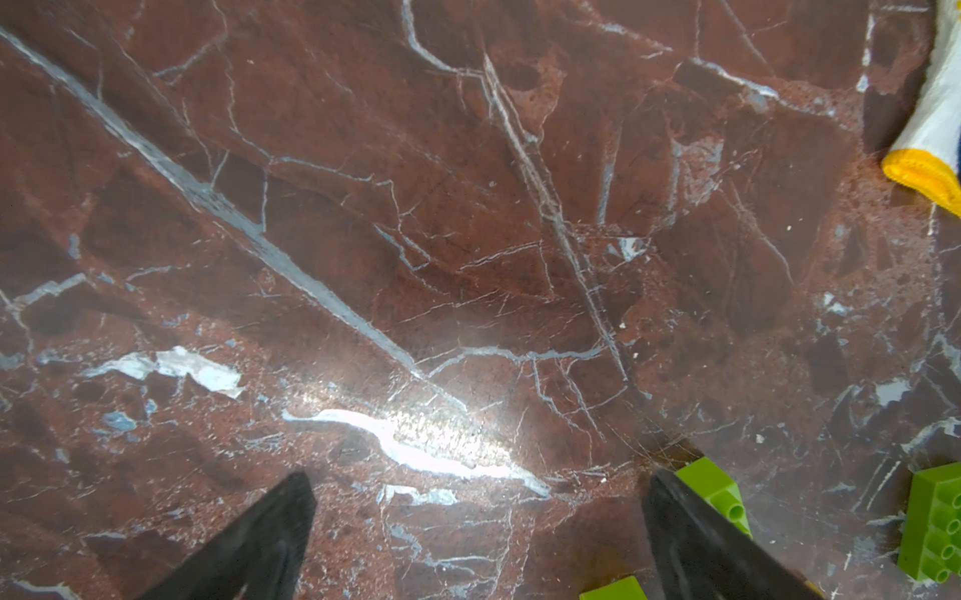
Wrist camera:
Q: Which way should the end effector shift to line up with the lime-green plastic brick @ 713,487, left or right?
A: Looks like right.
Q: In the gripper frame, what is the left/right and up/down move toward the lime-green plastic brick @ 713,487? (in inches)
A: It's 4.3 in right and 2.2 in down in the gripper's frame.
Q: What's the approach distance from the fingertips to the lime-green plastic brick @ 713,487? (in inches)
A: The lime-green plastic brick @ 713,487 is 1.7 in ahead.
